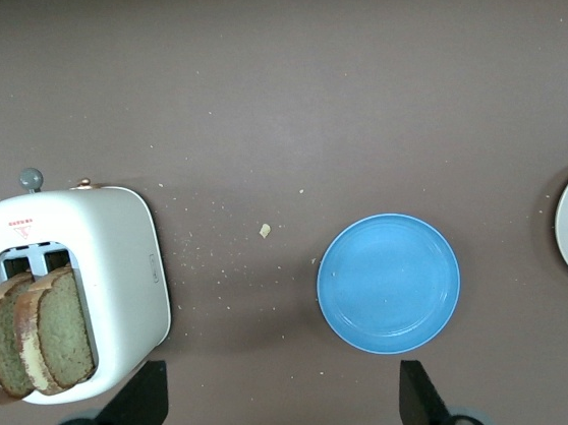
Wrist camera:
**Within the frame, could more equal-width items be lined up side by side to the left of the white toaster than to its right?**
no

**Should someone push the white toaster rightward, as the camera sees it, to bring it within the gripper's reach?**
yes

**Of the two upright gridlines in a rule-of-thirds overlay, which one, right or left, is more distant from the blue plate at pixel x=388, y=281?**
left

